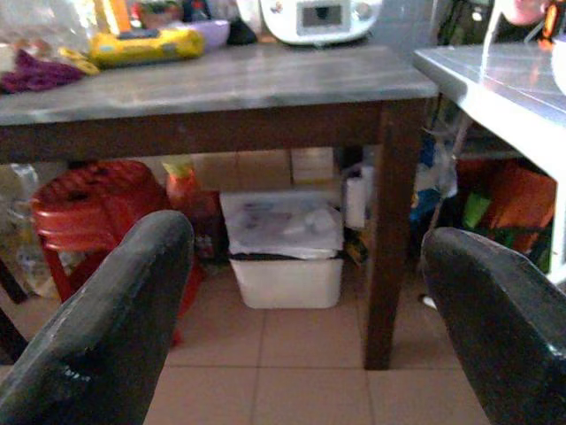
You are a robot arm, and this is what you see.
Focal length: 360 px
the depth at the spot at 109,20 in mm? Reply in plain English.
The distance between the lens and the spot at 109,20 is 906 millimeters.
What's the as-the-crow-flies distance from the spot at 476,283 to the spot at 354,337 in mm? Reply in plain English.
The distance of the spot at 476,283 from the spot at 354,337 is about 974 millimeters.
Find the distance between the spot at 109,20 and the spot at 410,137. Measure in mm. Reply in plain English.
A string stretched from the spot at 109,20 to the spot at 410,137 would measure 830 millimeters.
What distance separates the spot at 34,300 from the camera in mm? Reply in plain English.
The camera's distance to the spot at 34,300 comes out to 1229 millimeters.
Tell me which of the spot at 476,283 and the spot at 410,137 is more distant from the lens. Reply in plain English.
Comparing how far the spot at 476,283 and the spot at 410,137 are from the camera, the farther is the spot at 410,137.
